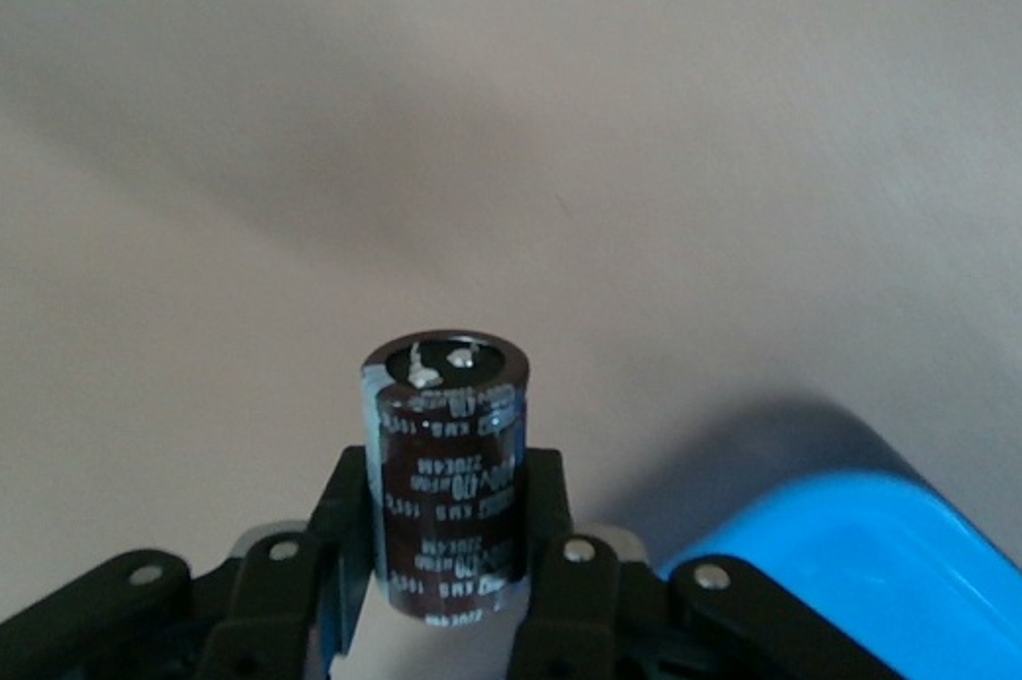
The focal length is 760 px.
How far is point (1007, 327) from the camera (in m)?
0.231
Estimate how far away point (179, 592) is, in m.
0.109
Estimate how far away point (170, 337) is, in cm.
26.9
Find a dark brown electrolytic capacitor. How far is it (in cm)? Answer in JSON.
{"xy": [447, 458], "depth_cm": 12.7}
